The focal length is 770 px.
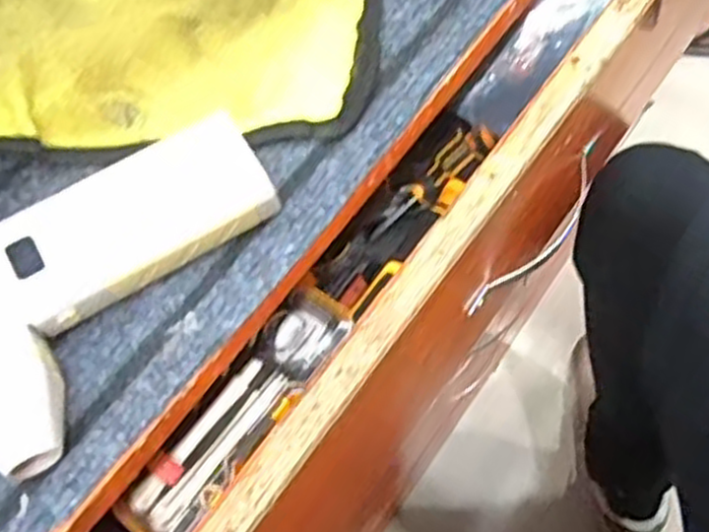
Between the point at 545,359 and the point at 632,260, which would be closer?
the point at 632,260

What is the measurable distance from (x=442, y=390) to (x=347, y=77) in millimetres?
739

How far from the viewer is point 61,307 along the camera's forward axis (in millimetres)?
302

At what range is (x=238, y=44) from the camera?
36.3 centimetres

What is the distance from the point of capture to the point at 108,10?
14.47 inches

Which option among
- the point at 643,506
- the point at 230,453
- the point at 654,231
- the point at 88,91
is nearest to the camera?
the point at 88,91

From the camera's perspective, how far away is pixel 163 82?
0.352 meters

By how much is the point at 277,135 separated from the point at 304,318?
0.119 m

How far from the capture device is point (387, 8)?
1.201ft

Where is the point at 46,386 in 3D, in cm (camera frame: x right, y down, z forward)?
(-11.0, 4.3, 29.2)

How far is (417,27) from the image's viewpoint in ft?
1.182

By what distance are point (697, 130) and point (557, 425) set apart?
571 millimetres

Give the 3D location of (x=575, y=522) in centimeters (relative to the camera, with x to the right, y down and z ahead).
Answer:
(28.6, 33.0, 98.6)

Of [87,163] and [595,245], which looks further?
[595,245]

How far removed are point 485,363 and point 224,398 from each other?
2.186 ft

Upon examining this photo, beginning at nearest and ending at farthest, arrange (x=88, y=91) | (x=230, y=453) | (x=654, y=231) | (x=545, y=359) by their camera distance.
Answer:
1. (x=88, y=91)
2. (x=230, y=453)
3. (x=654, y=231)
4. (x=545, y=359)

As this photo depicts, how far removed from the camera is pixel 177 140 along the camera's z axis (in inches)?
12.68

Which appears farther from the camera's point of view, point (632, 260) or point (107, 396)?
point (632, 260)

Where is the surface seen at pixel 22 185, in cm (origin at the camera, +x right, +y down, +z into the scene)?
(-14.4, -3.6, 35.1)

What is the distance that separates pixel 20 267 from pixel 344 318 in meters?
0.171

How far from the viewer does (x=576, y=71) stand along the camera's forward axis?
346 millimetres

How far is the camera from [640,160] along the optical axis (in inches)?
24.93

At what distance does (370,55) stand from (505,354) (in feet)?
2.418
